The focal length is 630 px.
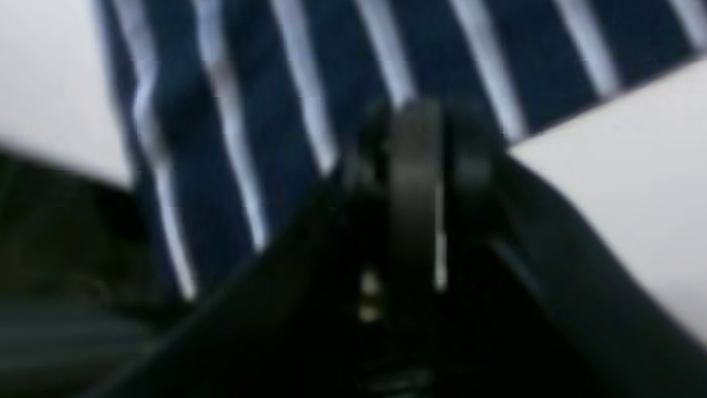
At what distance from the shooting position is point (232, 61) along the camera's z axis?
20.7cm

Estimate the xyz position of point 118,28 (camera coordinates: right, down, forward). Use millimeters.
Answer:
(-80, -59, 226)

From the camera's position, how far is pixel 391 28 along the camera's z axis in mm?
187

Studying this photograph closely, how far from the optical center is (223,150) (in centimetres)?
20.6

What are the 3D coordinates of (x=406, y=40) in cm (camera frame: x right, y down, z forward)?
(1.6, -4.7, 18.4)

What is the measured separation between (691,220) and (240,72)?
0.14 m

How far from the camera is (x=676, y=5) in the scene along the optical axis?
15.5cm

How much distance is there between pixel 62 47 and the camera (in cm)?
23.3

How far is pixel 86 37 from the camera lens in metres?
0.23

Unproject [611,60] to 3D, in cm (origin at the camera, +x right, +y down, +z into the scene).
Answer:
(6.9, -3.7, 16.0)

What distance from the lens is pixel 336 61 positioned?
0.632 ft

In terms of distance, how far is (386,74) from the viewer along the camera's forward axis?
0.18 meters

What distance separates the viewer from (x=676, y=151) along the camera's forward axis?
0.497ft
